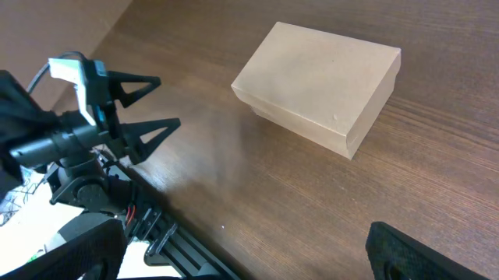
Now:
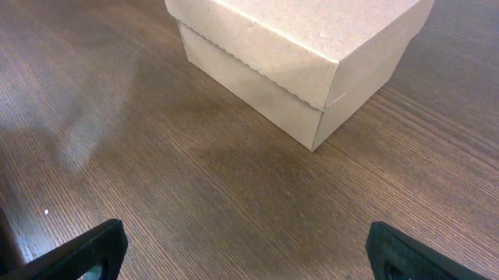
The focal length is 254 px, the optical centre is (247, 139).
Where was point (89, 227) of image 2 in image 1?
[246, 230]
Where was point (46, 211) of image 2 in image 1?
[223, 227]
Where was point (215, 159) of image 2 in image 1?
[296, 178]
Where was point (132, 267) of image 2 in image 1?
[275, 243]
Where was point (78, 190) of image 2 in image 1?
[232, 213]
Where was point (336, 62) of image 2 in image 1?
[345, 135]
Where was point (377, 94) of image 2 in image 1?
[387, 104]
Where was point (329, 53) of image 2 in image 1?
[340, 130]
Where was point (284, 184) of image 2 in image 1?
[339, 184]
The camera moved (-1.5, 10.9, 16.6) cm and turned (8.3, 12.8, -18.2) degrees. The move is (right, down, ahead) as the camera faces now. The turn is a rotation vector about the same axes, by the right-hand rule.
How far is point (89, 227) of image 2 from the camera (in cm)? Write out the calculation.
Same point in image 1: (246, 230)
Lens distortion: small
With the camera's turn undone = (246, 230) rotated by (-8.3, -12.8, 18.2) degrees = (149, 263)
Disparity in x = 149 - 89 = 60 px
Pixels from centre = 149 - 247 = -98 px
Depth = (focal length × move right - pixels from centre × move ahead) / disparity = (254 × (-1.5) - (-98) × 16.6) / 60 = (-381 - (-1626.8)) / 60 = 1245.8 / 60 = 20.8 cm
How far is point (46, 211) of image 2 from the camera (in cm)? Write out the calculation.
Same point in image 1: (223, 227)
Lens distortion: small
With the camera's turn undone = (223, 227) rotated by (-8.3, -12.8, 18.2) degrees = (124, 254)
Disparity in x = 124 - 46 = 78 px
Pixels from centre = 124 - 247 = -123 px
Depth = (focal length × move right - pixels from centre × move ahead) / disparity = (254 × (-1.5) - (-123) × 16.6) / 78 = (-381 - (-2041.8)) / 78 = 1660.8 / 78 = 21.3 cm
